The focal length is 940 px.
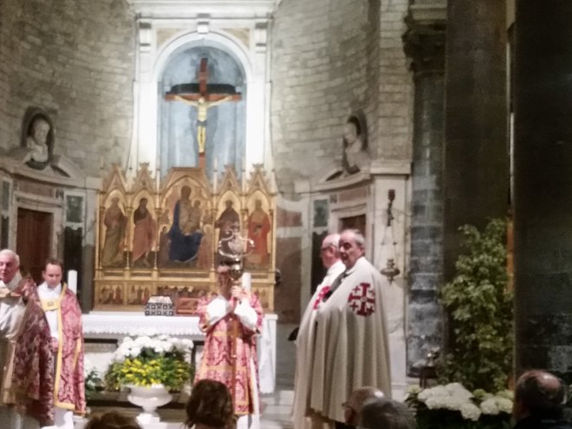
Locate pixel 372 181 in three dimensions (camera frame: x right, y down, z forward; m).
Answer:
(1.38, -0.52, 15.58)

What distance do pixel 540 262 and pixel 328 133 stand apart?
11300 millimetres

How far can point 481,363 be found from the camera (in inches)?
340

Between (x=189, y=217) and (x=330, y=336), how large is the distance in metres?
8.54

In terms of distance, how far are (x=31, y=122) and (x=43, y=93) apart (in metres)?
0.83

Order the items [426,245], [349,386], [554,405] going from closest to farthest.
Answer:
[554,405], [349,386], [426,245]

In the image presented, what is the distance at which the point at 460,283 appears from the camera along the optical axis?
884 cm

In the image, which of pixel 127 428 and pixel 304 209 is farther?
pixel 304 209

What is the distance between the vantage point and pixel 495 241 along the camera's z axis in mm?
8872

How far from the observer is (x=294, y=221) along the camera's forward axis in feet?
58.7

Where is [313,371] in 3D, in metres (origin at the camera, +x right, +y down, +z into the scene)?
(0.25, 1.45, 8.71)

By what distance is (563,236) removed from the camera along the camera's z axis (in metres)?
6.75

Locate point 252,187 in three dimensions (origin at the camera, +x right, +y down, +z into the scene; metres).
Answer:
(-0.61, -0.49, 16.81)

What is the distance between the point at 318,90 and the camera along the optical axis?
18206mm

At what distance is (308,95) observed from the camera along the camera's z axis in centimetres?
1835

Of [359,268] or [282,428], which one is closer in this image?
[359,268]

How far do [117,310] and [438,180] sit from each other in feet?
18.7

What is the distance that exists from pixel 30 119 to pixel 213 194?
356 cm

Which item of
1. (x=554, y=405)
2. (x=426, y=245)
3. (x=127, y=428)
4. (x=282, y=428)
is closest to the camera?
(x=127, y=428)

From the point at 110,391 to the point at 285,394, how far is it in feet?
15.1

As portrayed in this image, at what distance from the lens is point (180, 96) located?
18417mm

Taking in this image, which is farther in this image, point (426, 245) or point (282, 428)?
point (426, 245)

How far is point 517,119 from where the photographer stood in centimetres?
705
